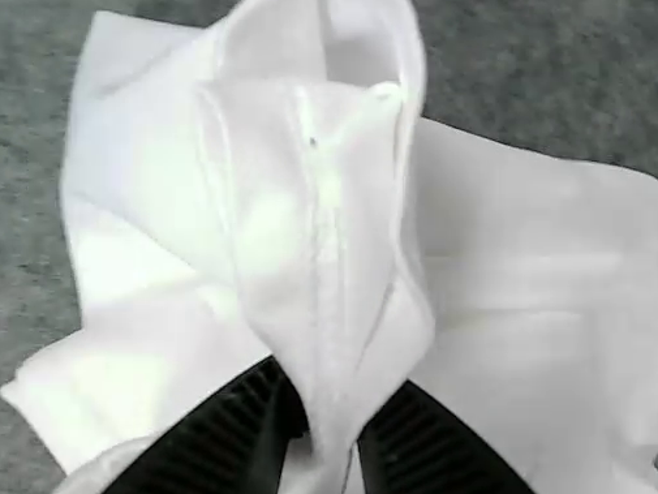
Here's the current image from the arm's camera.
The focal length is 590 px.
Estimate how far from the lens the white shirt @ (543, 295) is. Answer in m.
Approximately 0.165 metres.

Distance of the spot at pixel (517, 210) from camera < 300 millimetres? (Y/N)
Y.

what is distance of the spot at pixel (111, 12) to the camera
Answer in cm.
Approximately 17.0 centimetres.

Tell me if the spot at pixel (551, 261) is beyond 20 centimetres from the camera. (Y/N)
N.

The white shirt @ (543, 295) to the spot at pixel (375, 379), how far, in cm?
Approximately 7.2 centimetres.

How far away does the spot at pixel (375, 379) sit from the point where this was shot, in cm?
Approximately 11.7 centimetres.

